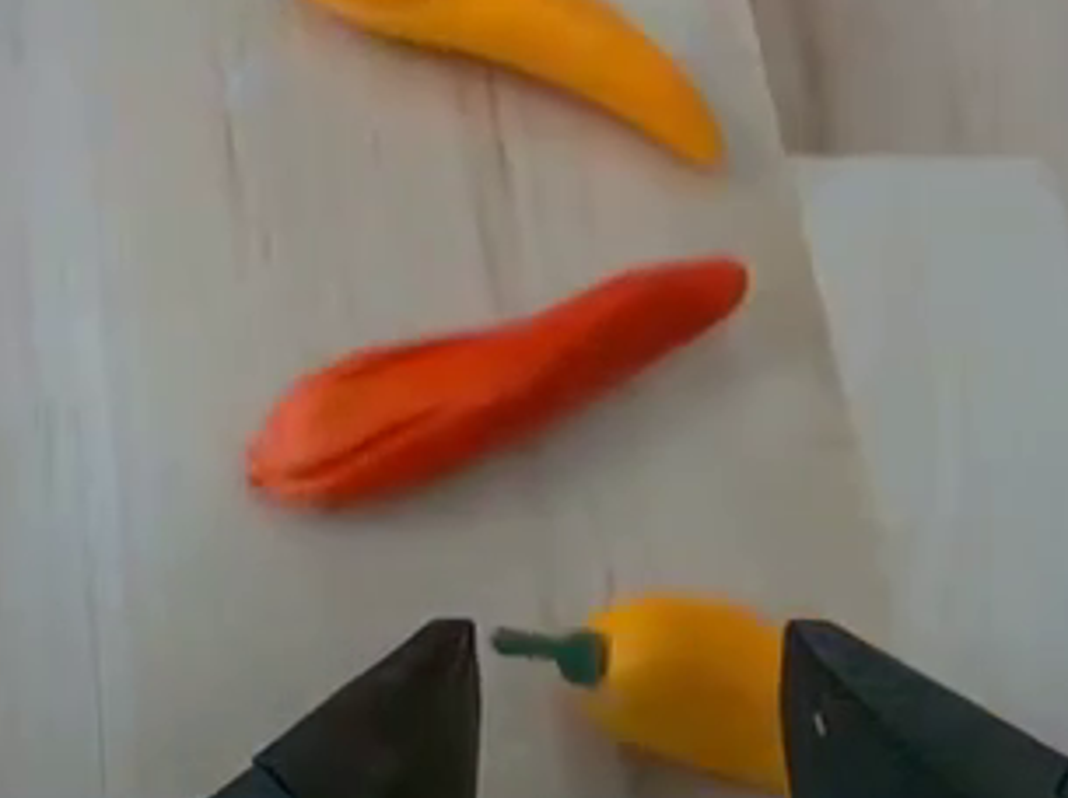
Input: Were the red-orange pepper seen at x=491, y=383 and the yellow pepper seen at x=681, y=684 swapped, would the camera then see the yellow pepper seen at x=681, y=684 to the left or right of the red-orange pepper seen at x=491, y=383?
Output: left
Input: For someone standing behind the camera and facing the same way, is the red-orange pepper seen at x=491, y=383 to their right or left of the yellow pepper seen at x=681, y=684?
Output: left
